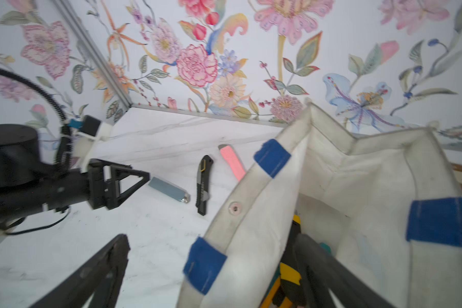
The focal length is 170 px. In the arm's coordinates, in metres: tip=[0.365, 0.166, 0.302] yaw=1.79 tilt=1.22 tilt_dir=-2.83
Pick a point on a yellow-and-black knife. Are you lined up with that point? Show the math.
Yellow-and-black knife: at (289, 275)
Going straight down, the gripper lands at: (237, 280)
Offset right in the picture ≈ 0.068 m
Offset up in the picture ≈ 0.020 m
Picture right, in the arm's axes = (cos(yaw), sin(yaw)) = (cos(1.79), sin(1.79)) = (-0.217, 0.976)
Picture up, in the arm's axes = (-sin(yaw), cos(yaw)) = (-0.976, -0.217)
Move = offset right × picture right + offset up × picture up = 0.068 × (-0.217, 0.976) + 0.020 × (-0.976, -0.217) = (-0.034, 0.062) m
Goal = tip + move = (0.365, 0.166) + (-0.034, 0.062) = (0.331, 0.228) m
Distance to move = √((-0.034)² + 0.062²) = 0.071 m
Lined up (within 0.02 m)? 0.071 ≥ 0.02, so no
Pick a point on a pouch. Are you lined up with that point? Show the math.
Pouch: at (356, 170)
Going straight down, the gripper lands at: (237, 280)
Offset right in the picture ≈ 0.165 m
Offset up in the picture ≈ 0.107 m
Picture right, in the arm's axes = (cos(yaw), sin(yaw)) = (cos(1.79), sin(1.79)) = (-0.217, 0.976)
Picture up, in the arm's axes = (-sin(yaw), cos(yaw)) = (-0.976, -0.217)
Move = offset right × picture right + offset up × picture up = 0.165 × (-0.217, 0.976) + 0.107 × (-0.976, -0.217) = (-0.140, 0.138) m
Goal = tip + move = (0.365, 0.166) + (-0.140, 0.138) = (0.225, 0.304) m
Distance to move = √((-0.140)² + 0.138²) = 0.197 m
Lined up (within 0.02 m)? 0.197 ≥ 0.02, so no
